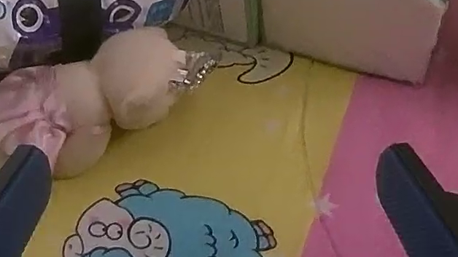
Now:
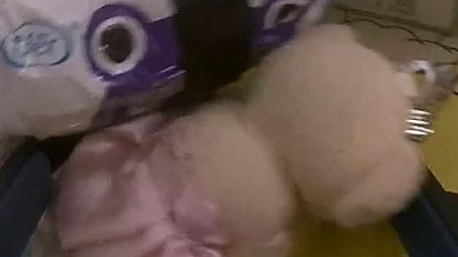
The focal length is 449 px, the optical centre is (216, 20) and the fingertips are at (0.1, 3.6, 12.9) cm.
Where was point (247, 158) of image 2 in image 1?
[85, 84]
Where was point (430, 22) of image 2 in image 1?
[235, 38]
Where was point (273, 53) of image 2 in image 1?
[112, 36]
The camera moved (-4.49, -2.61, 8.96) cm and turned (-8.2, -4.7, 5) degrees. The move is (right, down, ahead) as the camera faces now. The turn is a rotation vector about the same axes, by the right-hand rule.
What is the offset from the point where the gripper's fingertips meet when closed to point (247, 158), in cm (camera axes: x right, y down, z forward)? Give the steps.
Match in image 1: (85, 84)
Lens distortion: small
With the camera's turn undone = (85, 84) rotated by (8.2, 4.7, -5) degrees = (128, 28)
Disparity in y = 28 - 158 = -130 px
Pixels from centre = 28 - 20 = 8 px
Depth = (focal length * move down - pixels from centre * move ahead) / disparity = (449 * (-2.61) - 8 * 8.96) / (-130) = (-1171.89 - 71.68) / (-130) = -1243.57 / (-130) = 9.6 cm
Right of the camera = (x - centre x) * depth / focal length = (247 - 216) * 9.6 / 449 = 0.7 cm
Down from the camera = (y - centre y) * depth / focal length = (158 - 20) * 9.6 / 449 = 3.0 cm
Offset = (right, down, depth) - fingertips = (0.7, 3.0, 9.6) - (0.1, 3.6, 12.9) = (0.6, -0.6, -3.3) cm
Between the fingers? maybe
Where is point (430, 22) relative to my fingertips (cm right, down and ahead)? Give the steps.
Match in image 1: (235, 38)
Lens distortion: too large to triangulate
Depth: about 14.1 cm
Right of the camera: about 7.3 cm
Down from the camera: about 0.1 cm
Offset = (right, down, depth) - fingertips = (7.3, 0.1, 14.1) - (0.1, 3.6, 12.9) = (7.2, -3.5, 1.2) cm
Between the fingers? no
